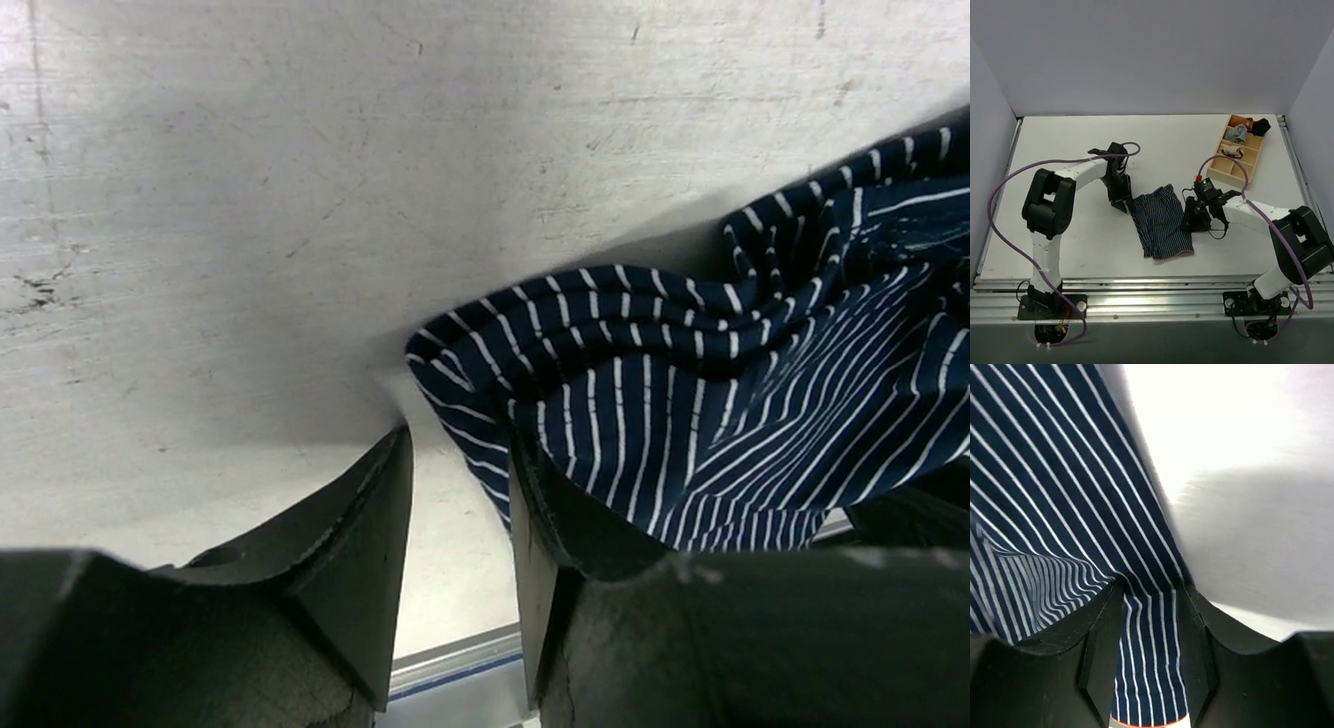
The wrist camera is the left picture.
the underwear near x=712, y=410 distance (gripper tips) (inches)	2.4
